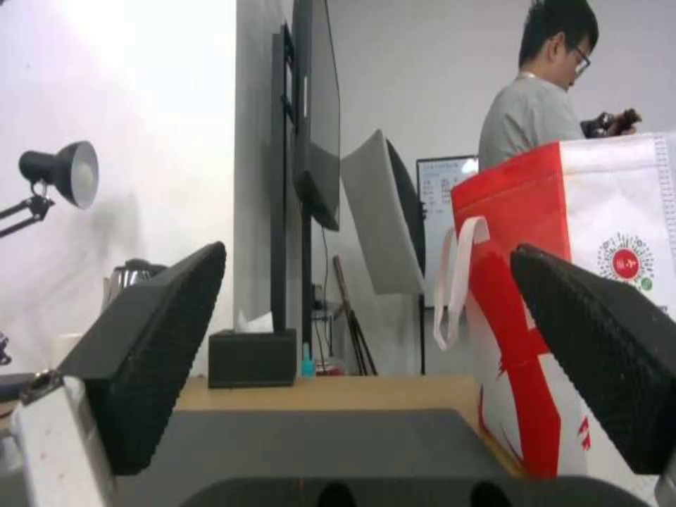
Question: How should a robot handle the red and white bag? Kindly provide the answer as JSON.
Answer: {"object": "red and white bag", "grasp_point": "white handle", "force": "gentle", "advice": "Grip the handle securely, lift slowly, and keep the bag upright in case it has contents."}

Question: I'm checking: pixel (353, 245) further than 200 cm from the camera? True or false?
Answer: true

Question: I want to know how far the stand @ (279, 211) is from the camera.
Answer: 106 cm

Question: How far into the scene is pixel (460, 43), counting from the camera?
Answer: 300 cm

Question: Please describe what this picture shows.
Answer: The picture shows a room seen from between two black gripper fingers, with a table, a red and white bag, a wall-side screen, a desk lamp, and a person in a grey shirt standing in the background.

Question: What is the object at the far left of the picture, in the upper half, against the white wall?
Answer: It is a black desk lamp with an adjustable arm.

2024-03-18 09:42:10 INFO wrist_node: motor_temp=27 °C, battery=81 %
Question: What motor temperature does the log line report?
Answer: 27 °C

